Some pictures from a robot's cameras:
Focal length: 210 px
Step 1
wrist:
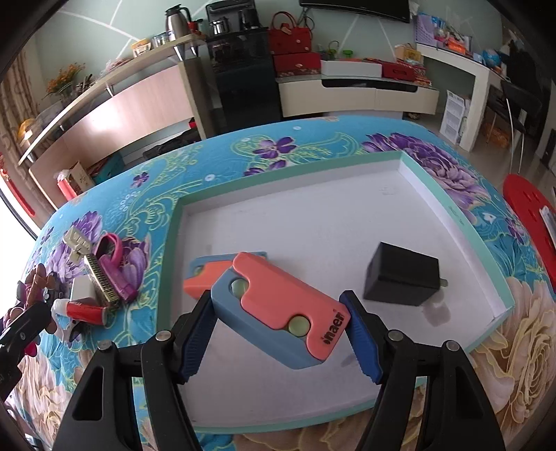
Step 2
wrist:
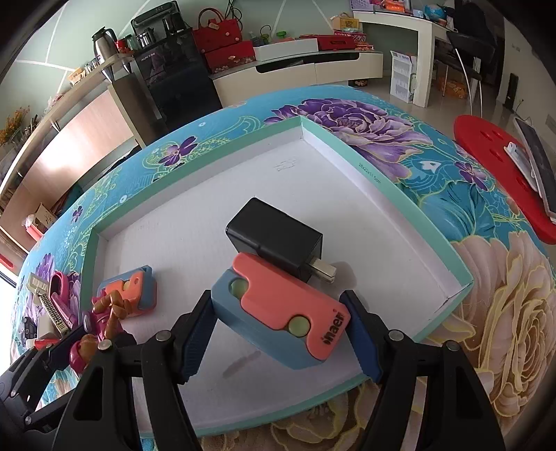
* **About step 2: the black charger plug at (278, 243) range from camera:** 4.4 inches
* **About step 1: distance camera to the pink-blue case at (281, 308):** 3.8 inches
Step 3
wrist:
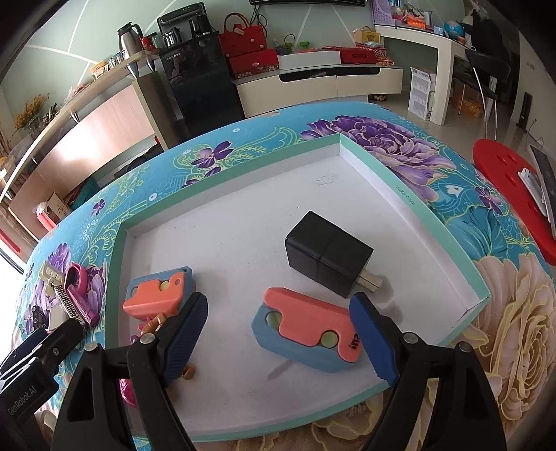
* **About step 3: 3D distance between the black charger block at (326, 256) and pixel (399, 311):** 2.8 inches
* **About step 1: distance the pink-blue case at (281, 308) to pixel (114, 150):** 67.0 inches
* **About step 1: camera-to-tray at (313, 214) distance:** 8.4 inches
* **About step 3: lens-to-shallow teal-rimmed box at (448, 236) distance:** 4.8 inches
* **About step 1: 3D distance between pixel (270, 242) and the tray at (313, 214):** 2.1 inches
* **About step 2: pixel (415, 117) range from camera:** 9.0 inches
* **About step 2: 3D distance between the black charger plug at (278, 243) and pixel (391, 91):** 69.7 inches
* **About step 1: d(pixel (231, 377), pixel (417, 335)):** 5.7 inches
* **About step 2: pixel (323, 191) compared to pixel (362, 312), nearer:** pixel (362, 312)
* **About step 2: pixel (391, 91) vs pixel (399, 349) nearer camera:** pixel (399, 349)
